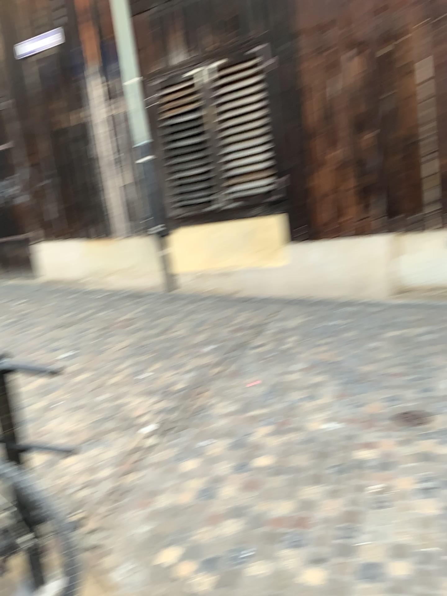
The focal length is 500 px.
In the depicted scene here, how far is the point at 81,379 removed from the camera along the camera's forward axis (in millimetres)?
4090

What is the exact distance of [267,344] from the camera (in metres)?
4.61

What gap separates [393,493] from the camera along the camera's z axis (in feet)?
7.60

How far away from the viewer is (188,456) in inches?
113

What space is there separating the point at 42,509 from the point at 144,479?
1.07 metres

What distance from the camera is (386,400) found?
323cm

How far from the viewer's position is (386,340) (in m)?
4.31

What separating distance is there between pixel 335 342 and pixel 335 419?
143 cm

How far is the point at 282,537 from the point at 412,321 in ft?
10.2

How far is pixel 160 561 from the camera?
2.11m

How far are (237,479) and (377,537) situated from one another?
780mm

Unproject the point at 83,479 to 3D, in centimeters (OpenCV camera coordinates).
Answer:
(-77, 100, 272)

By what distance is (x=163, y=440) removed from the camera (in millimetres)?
3086

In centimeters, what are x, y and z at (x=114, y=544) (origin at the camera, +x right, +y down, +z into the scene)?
(-50, 112, 224)

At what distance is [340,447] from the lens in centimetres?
277

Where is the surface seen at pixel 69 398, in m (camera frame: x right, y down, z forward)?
(-1.16, 0.76, 3.73)

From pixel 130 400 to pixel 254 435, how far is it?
1084mm
